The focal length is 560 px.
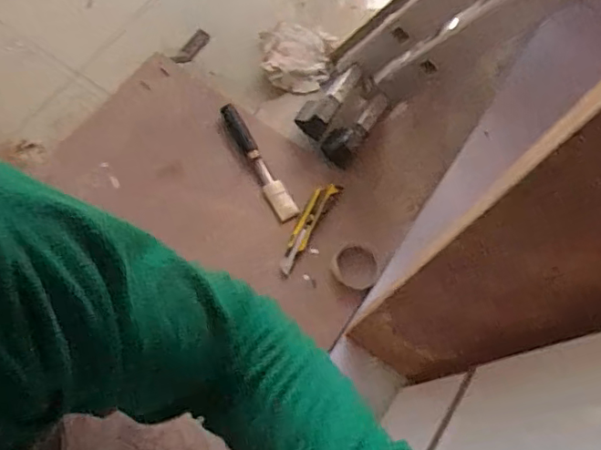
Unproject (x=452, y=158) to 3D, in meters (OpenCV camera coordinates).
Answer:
(0.287, -0.127, 1.044)

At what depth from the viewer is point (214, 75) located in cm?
115.2

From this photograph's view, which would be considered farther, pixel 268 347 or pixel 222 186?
pixel 222 186

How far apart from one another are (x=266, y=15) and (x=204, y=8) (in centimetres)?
13.6

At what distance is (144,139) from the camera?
1034 mm

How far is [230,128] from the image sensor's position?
3.402ft

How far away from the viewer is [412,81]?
99.7cm

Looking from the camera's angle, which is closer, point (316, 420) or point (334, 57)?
point (316, 420)

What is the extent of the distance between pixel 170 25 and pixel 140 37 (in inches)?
2.74

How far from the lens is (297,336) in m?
0.371

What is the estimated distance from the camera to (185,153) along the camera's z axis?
104.0cm

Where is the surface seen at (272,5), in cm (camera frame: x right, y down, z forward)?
(-6.3, -49.4, 124.6)

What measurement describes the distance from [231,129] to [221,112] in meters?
0.042

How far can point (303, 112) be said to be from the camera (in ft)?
3.410

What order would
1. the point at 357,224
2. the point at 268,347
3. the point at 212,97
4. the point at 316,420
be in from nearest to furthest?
the point at 316,420, the point at 268,347, the point at 357,224, the point at 212,97

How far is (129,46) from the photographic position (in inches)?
45.87

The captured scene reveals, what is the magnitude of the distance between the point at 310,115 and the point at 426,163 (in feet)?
0.777

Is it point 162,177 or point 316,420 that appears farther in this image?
point 162,177

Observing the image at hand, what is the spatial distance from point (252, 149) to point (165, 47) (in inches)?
13.39

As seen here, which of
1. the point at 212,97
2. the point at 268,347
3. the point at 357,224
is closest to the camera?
the point at 268,347

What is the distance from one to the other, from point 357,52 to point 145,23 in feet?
1.536

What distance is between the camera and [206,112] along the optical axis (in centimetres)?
106.4

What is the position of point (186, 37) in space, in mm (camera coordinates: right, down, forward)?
(-243, -399, 1187)
